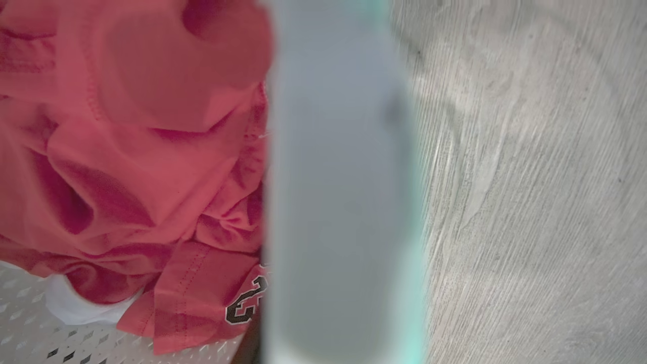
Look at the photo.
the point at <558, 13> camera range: 14.5 cm
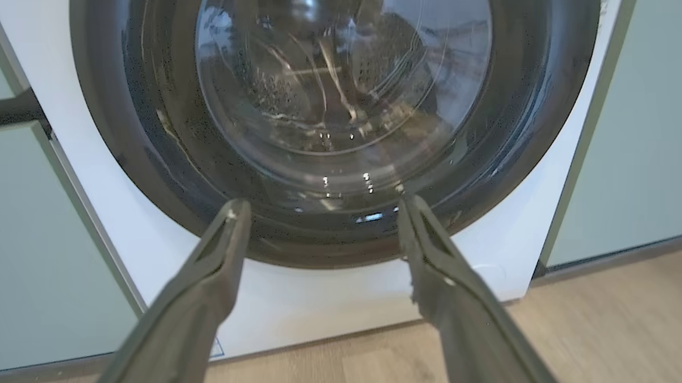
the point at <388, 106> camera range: 43.1 cm
